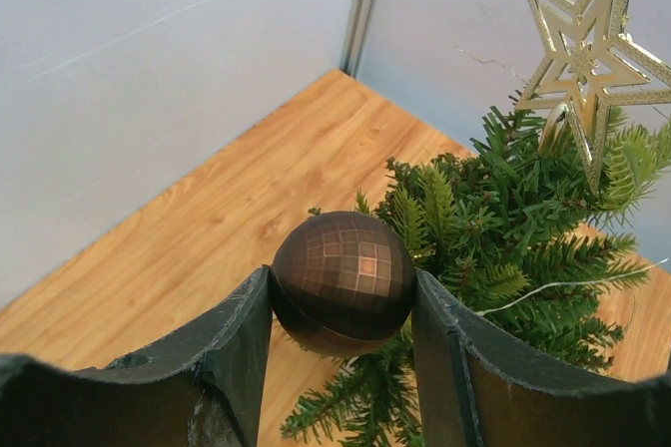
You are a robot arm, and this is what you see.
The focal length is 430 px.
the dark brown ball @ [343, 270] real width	4.4 cm
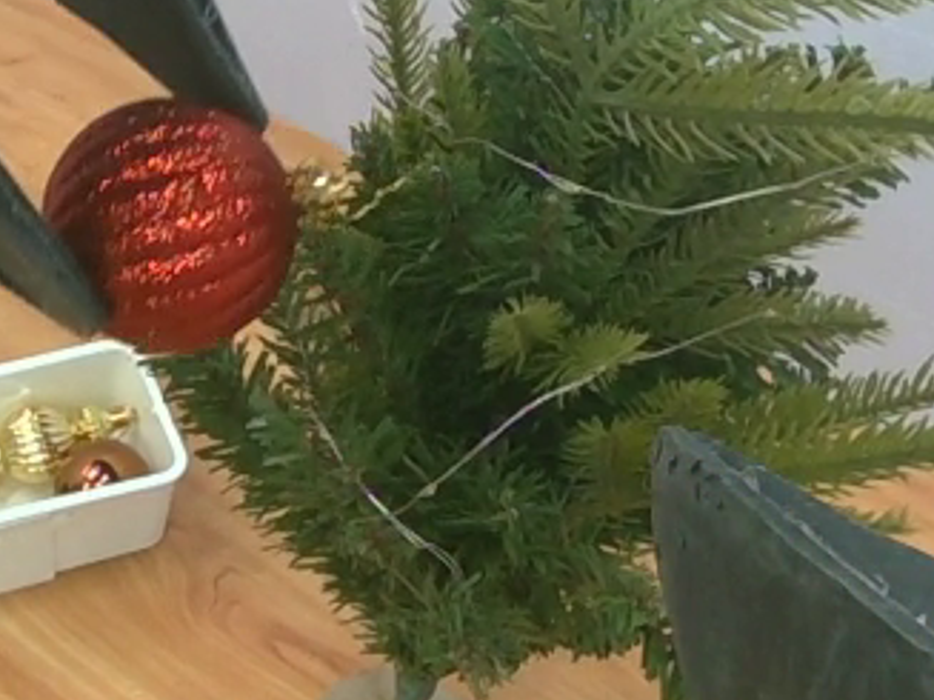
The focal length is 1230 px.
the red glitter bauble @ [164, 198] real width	4.8 cm
